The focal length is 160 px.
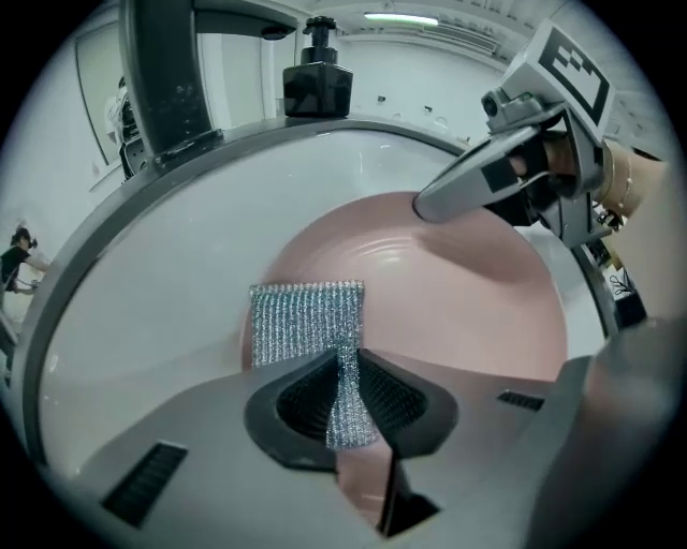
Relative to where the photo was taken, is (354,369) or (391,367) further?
(354,369)

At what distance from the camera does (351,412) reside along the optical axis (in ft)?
0.331

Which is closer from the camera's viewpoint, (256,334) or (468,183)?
(468,183)

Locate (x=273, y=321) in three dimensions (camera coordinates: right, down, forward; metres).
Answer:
(-0.056, 0.038, 0.119)

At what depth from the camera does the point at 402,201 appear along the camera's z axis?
0.116 metres

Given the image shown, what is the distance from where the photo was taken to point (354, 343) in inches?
4.58

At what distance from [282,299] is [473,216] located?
15.9 centimetres

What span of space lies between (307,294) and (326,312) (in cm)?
2.1

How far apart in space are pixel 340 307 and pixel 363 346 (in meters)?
0.035

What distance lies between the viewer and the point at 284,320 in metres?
0.119

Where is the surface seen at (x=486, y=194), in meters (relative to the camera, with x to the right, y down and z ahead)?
(0.089, -0.049, 0.076)

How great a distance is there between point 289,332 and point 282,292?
0.105 feet

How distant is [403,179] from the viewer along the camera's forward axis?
0.609ft

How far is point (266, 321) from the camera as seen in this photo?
0.119 metres

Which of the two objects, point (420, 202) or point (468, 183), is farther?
point (420, 202)

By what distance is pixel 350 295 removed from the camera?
126 mm

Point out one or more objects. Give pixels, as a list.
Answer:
- pink plate (451, 311)

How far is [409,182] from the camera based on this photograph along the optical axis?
186mm
